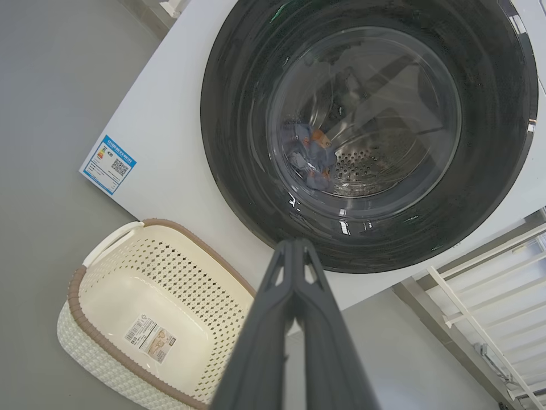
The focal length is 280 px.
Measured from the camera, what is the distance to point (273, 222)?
0.45 m

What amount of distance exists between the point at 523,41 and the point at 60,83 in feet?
2.71

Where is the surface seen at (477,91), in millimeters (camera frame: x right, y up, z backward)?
(264, 147, -322)

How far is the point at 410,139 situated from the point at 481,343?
1.47m

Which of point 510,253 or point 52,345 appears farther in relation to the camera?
point 510,253

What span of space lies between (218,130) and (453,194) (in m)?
0.36

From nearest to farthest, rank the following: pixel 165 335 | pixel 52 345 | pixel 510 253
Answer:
pixel 52 345
pixel 165 335
pixel 510 253

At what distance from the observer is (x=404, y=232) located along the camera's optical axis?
1.419 ft

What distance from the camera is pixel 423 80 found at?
0.36 m

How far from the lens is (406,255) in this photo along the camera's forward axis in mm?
439

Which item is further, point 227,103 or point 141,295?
point 141,295

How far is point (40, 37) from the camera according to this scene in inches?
25.29

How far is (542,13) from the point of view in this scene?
0.918 ft

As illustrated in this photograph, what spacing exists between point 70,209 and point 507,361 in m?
1.89

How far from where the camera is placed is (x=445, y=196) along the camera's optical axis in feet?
1.30

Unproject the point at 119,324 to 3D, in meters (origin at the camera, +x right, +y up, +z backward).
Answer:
(-0.234, -0.183, -0.445)

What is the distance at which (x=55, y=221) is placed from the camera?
46.3 cm

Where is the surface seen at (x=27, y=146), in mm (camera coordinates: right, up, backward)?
(-419, 100, -492)

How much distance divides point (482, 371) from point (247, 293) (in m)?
1.50

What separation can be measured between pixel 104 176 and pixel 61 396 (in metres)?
0.33

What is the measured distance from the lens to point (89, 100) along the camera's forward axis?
25.61 inches

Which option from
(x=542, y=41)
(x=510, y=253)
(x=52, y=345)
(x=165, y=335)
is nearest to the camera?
(x=542, y=41)

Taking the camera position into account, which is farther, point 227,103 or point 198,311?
point 198,311
